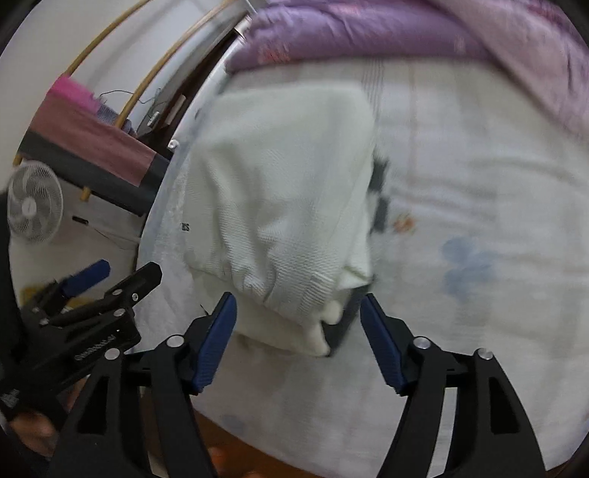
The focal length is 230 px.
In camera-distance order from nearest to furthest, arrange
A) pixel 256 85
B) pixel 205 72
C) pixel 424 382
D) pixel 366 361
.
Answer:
pixel 424 382, pixel 366 361, pixel 256 85, pixel 205 72

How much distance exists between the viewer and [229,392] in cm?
29.2

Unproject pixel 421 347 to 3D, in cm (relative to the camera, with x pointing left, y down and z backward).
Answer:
(-4.8, 4.1, -7.2)

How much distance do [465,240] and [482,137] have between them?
18.4cm

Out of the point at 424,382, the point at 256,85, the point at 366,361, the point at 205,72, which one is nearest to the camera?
the point at 424,382

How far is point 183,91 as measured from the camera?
106.3cm

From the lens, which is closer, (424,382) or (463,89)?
(424,382)

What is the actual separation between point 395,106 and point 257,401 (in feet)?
1.70

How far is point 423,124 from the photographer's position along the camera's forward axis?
11.73 inches

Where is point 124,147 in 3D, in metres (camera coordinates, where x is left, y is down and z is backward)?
(0.835, -0.449, -0.855)

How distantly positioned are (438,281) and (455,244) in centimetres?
5.2

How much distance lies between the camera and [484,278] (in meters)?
0.21

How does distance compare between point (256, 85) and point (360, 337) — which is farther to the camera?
point (256, 85)

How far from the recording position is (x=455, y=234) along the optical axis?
24.1 centimetres

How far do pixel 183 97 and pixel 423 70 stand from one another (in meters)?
1.29

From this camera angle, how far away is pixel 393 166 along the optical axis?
0.30m

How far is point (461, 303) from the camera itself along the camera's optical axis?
216 millimetres

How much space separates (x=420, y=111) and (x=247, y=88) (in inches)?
16.14

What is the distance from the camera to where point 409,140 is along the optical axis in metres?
0.30

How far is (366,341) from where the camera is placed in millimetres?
249

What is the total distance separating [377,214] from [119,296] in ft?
1.00

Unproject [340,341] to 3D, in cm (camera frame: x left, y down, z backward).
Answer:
(-5.6, 12.5, -26.1)

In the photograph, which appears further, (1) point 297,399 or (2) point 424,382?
(1) point 297,399
